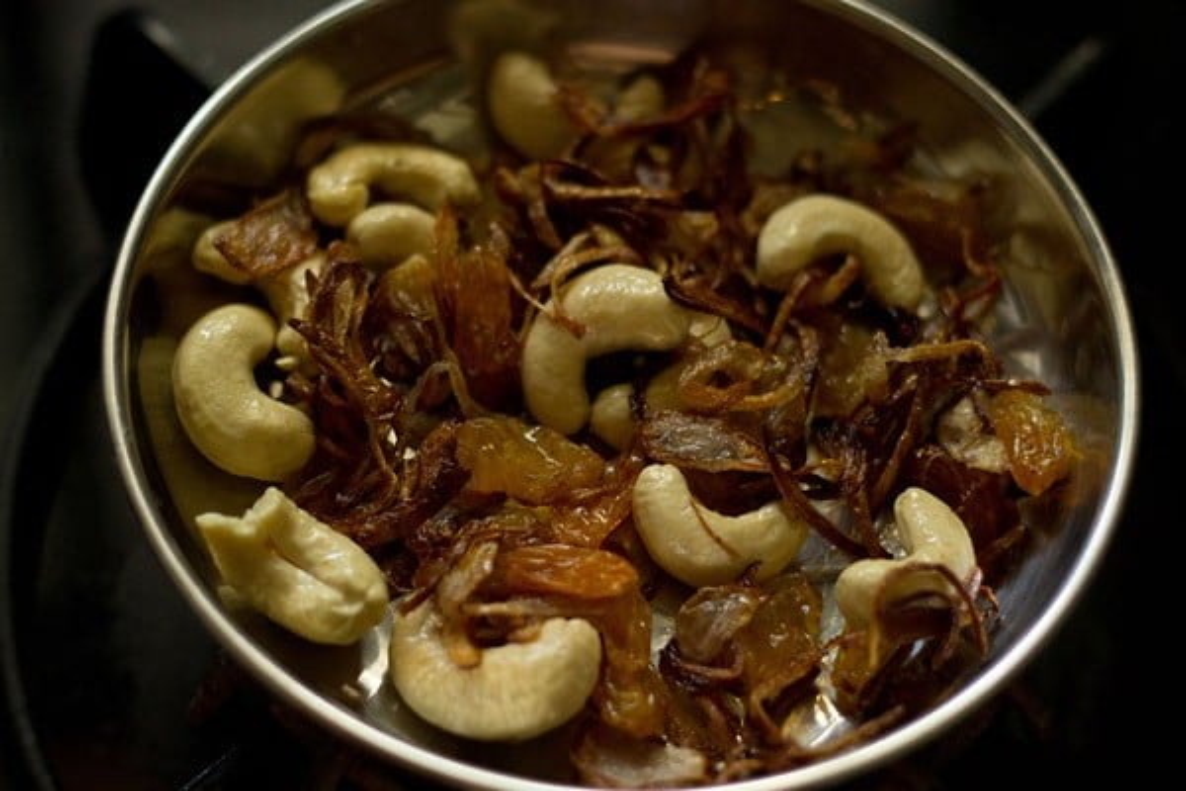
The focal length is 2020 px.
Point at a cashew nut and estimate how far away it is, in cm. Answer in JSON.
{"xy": [497, 679], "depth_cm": 25.4}
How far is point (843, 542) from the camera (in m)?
0.28
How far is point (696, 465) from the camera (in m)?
0.28
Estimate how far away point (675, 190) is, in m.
0.32
